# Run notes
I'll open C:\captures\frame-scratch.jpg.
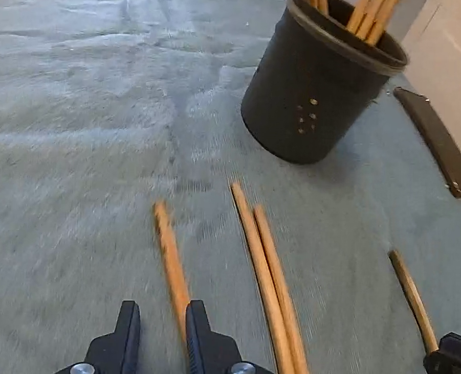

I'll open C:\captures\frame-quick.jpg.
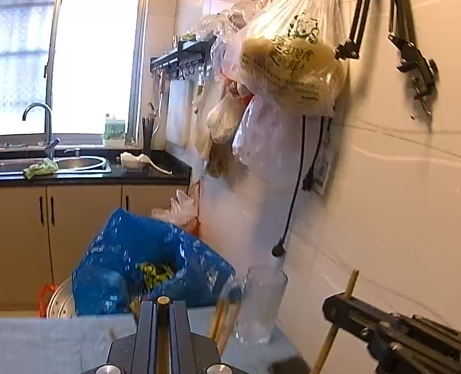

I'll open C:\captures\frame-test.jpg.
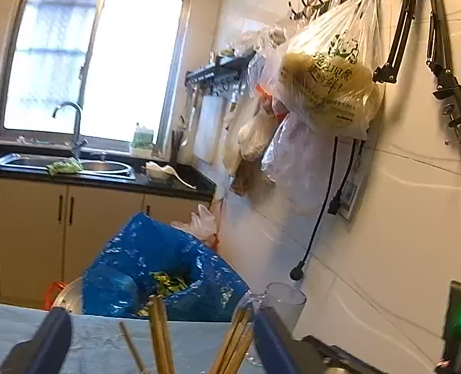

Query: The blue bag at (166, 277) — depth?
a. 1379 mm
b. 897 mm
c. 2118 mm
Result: b. 897 mm
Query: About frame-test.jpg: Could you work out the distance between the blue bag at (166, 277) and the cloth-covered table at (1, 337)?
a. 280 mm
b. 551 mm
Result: b. 551 mm
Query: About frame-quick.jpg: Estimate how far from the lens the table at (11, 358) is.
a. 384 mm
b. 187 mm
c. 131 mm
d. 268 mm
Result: a. 384 mm
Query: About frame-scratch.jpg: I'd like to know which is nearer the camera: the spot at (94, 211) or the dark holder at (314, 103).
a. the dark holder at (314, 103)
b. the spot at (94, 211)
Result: b. the spot at (94, 211)
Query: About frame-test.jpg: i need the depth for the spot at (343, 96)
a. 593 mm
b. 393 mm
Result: a. 593 mm
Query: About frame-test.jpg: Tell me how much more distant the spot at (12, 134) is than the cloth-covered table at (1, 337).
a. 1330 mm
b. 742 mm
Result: a. 1330 mm
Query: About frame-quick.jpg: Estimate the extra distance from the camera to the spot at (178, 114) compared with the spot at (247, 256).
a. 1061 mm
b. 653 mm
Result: b. 653 mm
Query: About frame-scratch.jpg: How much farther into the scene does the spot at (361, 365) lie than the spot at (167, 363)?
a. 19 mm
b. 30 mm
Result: b. 30 mm
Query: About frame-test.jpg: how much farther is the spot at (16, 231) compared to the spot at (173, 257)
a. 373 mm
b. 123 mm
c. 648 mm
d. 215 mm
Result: a. 373 mm
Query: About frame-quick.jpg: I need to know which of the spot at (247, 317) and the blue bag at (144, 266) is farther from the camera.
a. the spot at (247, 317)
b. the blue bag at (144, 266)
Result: b. the blue bag at (144, 266)
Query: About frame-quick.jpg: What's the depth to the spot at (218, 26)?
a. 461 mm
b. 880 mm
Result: b. 880 mm
